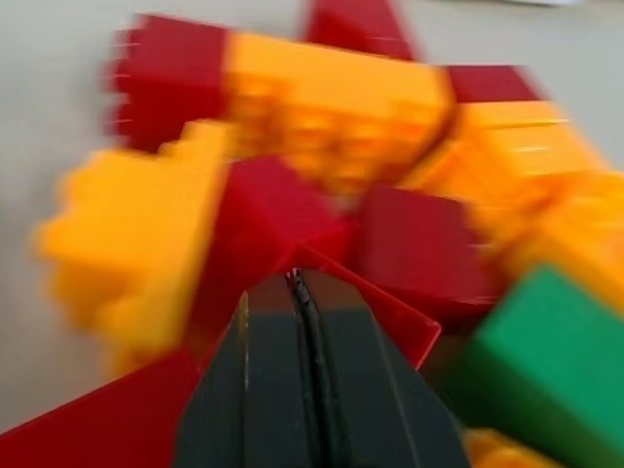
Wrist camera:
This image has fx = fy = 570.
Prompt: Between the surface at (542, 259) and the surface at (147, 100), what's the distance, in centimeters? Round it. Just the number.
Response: 10

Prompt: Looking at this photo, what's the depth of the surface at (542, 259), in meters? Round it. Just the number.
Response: 0.14

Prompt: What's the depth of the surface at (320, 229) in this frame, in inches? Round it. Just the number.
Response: 5

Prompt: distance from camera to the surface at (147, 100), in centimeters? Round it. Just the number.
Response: 14

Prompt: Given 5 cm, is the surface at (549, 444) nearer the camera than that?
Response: No.

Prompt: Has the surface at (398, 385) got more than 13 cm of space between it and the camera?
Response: No.

